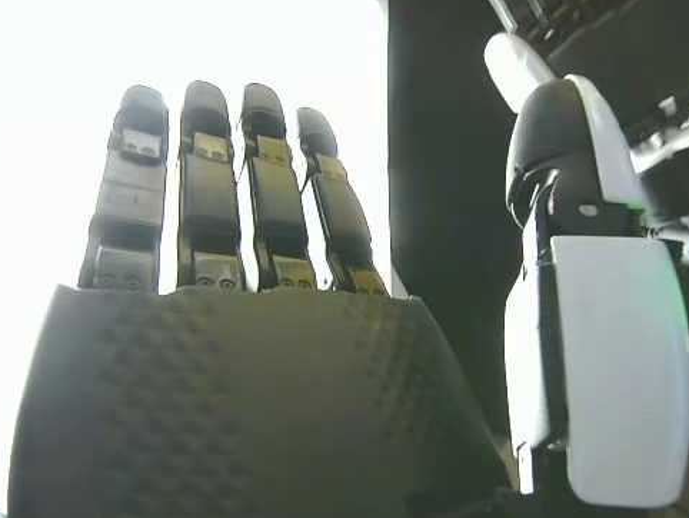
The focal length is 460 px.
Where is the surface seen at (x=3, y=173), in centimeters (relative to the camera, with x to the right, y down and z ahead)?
(-25.0, -6.2, 33.6)

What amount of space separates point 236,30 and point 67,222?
0.224 m

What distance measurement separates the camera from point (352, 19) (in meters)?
0.493

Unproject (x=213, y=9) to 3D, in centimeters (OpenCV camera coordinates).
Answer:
(-11.7, -22.4, 40.4)

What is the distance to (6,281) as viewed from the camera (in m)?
0.348

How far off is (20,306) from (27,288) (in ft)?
0.049

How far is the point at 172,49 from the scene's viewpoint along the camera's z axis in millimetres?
389

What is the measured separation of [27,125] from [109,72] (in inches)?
2.87

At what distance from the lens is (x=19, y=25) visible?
32.5cm

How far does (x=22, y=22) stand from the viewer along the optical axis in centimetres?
32.5

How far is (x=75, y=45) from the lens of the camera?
0.347 meters

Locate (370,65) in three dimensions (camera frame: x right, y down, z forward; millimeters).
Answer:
(31, -223, 515)

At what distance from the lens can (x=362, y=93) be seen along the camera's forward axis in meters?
0.512

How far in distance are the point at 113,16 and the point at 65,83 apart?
67 mm

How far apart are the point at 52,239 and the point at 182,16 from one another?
0.705 ft

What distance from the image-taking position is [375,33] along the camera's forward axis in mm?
513

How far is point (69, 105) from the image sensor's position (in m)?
0.352

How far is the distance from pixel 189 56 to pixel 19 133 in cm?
14.8
